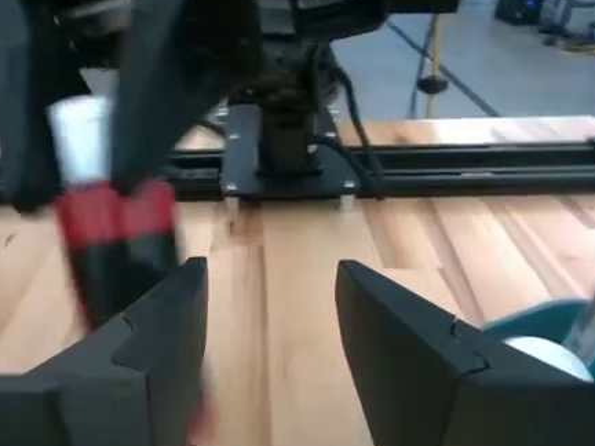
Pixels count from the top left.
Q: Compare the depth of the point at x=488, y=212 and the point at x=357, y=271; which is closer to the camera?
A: point at x=357, y=271
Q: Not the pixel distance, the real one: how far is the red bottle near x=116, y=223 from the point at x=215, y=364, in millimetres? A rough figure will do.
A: 187
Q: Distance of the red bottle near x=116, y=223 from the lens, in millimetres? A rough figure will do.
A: 113
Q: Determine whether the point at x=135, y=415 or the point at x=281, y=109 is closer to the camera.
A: point at x=135, y=415
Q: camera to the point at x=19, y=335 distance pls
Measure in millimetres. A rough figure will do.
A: 283
